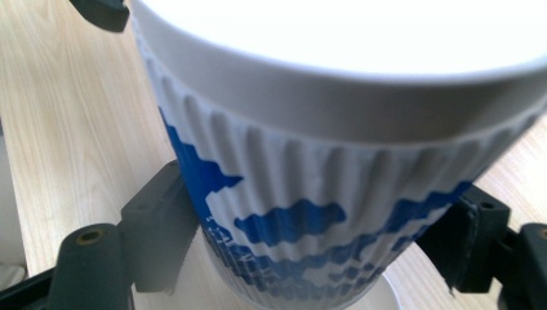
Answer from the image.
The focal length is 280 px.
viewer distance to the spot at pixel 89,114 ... 0.305 metres
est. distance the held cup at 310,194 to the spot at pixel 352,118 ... 0.016 metres
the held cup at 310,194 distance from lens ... 0.048 metres
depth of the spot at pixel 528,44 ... 0.037 metres
